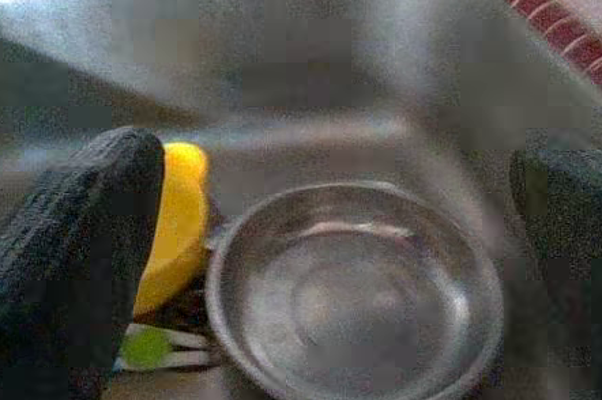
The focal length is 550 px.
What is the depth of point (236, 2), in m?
0.357
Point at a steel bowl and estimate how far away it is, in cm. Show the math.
Location: (356, 298)
Edge pixels: (243, 216), (466, 393)
Apparent size = sqrt((466 - 243)**2 + (393 - 216)**2) = 285 px
True size ~ 15.2 cm
Distance = focal length * true size / apparent size = 550 * 15.2 / 285 = 29.3 cm
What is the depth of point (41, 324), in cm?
6.0
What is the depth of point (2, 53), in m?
0.360
